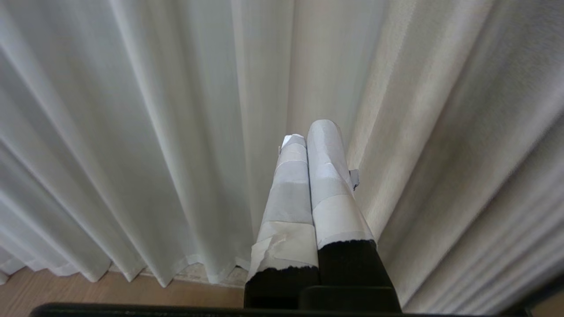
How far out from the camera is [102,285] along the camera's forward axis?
108.1cm

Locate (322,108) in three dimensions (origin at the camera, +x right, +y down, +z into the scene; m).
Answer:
(0.066, -0.085, 0.481)

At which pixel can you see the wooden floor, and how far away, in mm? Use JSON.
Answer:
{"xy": [88, 290], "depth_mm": 1071}

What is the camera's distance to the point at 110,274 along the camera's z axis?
109.9 cm

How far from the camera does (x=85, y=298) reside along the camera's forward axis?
104.6 cm

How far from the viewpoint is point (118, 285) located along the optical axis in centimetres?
108.2

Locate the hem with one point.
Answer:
[193, 264]

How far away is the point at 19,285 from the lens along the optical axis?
1088 millimetres

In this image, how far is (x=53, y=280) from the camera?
1.096 metres

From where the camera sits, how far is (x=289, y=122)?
0.512 meters

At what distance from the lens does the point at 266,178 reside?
61.9 centimetres
